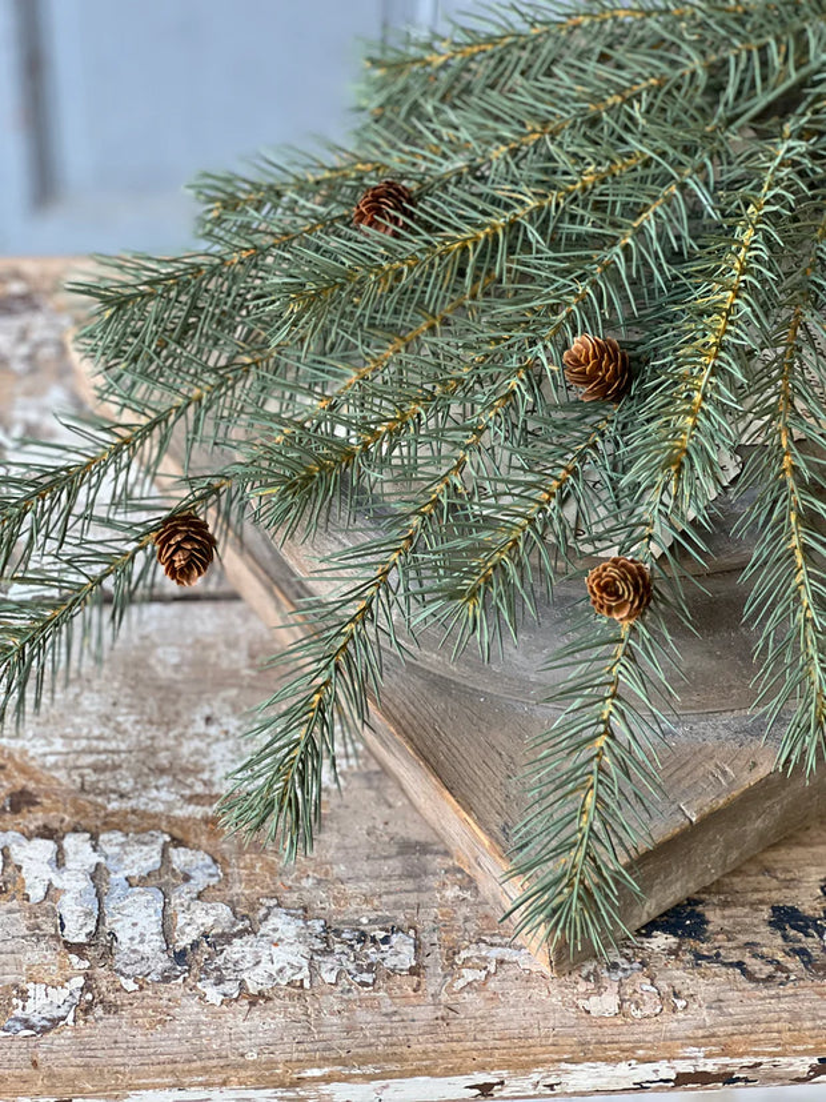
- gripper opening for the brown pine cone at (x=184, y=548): 0.021 m
